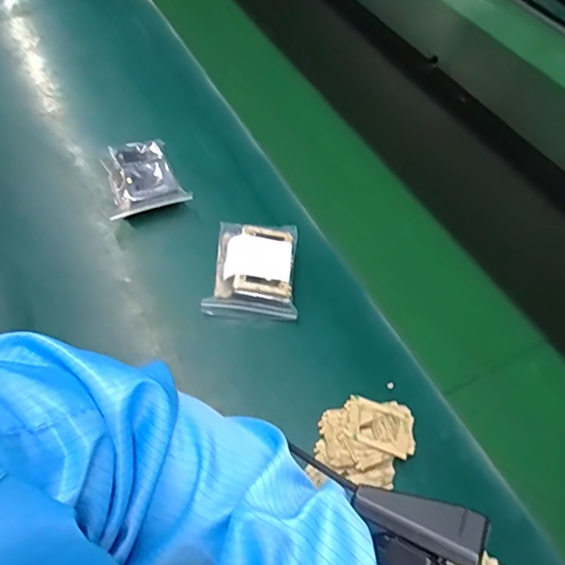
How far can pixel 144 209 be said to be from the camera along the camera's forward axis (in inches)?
21.17

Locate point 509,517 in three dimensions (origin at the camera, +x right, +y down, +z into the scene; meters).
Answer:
(0.172, 0.178, 0.391)

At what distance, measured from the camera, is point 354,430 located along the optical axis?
1.381 feet

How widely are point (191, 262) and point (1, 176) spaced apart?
0.246 metres

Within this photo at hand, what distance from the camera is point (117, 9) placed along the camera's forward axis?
2.578ft

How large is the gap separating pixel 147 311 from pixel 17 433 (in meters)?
0.250

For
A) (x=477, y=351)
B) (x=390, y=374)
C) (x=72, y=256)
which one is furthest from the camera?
(x=477, y=351)

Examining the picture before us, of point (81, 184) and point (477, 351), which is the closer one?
point (81, 184)

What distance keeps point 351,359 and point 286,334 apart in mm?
65

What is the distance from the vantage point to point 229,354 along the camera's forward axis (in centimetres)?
47.1

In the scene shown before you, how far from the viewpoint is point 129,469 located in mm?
293

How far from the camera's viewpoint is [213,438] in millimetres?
322

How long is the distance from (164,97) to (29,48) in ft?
0.762

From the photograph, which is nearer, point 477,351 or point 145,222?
point 145,222

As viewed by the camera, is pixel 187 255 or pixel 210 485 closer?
pixel 210 485

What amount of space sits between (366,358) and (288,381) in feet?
0.250

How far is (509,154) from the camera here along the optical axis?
0.736 m

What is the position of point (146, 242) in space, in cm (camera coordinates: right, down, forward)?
(-15.1, -4.5, 54.4)

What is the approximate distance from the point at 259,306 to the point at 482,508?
9.69 inches

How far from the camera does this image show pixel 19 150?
58.4cm

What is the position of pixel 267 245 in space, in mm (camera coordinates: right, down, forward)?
(-16, -38, 507)

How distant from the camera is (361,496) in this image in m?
0.284

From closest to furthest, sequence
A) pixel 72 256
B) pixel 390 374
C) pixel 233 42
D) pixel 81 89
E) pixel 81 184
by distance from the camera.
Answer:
pixel 390 374 → pixel 72 256 → pixel 81 184 → pixel 81 89 → pixel 233 42
